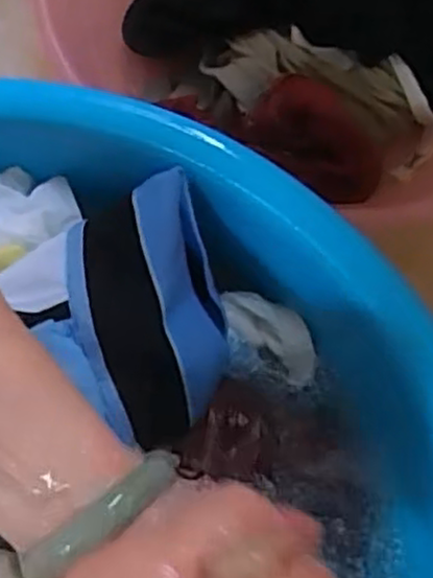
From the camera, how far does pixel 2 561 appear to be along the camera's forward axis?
31.0 cm

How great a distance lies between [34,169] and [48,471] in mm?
190

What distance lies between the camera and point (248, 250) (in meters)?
0.39

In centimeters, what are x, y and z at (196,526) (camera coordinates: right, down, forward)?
(-0.7, 7.1, 23.3)

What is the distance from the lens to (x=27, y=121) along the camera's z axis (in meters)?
0.36

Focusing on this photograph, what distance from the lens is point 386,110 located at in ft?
1.64

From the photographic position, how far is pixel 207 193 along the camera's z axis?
0.38 metres

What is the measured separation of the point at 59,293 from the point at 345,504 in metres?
0.18

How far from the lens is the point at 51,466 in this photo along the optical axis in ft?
0.85

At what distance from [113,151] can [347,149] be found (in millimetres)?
152

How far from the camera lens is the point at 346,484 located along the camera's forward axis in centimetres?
40.3

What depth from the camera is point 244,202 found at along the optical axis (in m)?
0.37

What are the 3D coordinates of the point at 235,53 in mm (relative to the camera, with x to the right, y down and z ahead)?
(12, -161, 493)

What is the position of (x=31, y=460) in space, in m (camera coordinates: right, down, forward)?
(-0.065, 0.059, 0.259)

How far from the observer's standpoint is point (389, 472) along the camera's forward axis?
0.40 metres

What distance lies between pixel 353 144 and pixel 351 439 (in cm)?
17.1

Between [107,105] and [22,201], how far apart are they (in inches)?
2.82
